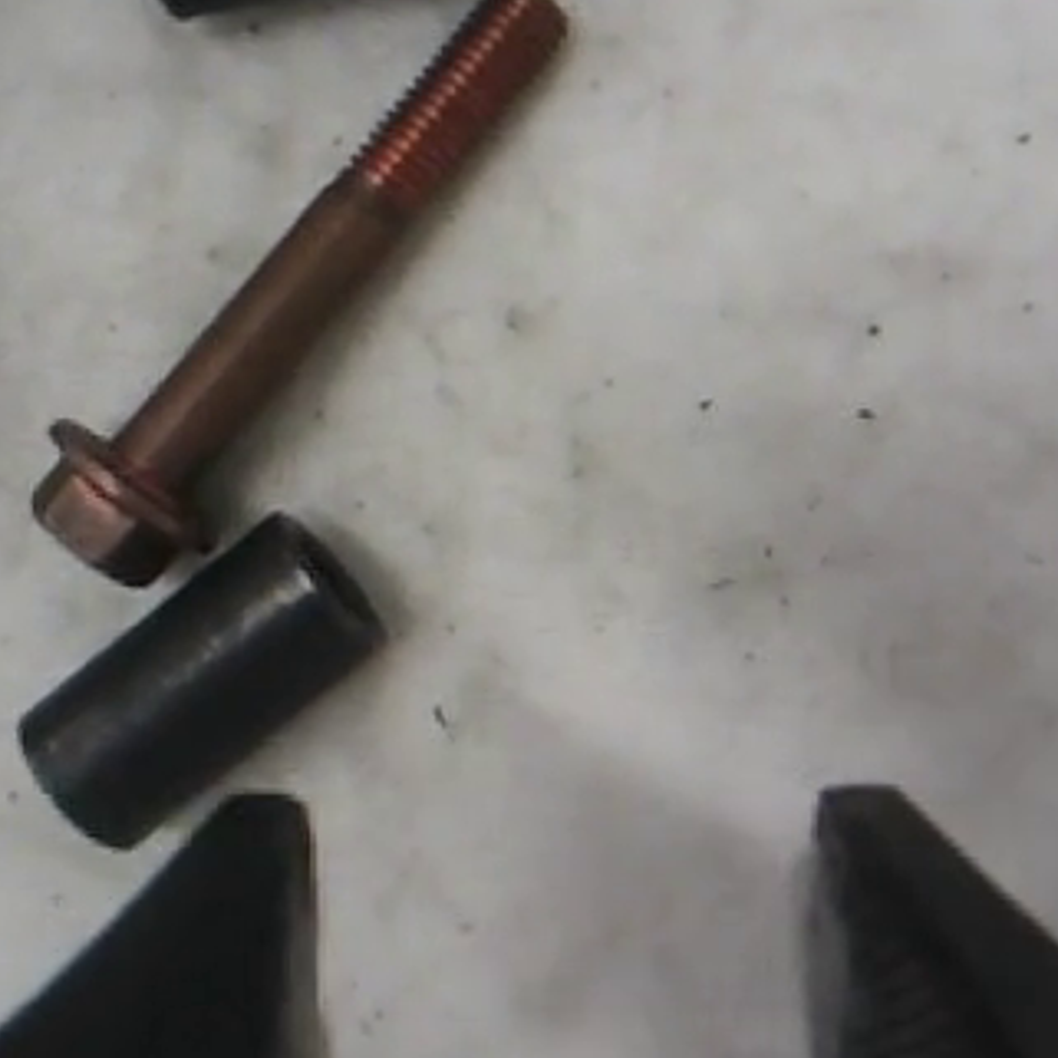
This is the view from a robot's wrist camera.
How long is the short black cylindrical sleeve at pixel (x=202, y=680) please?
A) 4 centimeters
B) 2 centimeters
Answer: A)
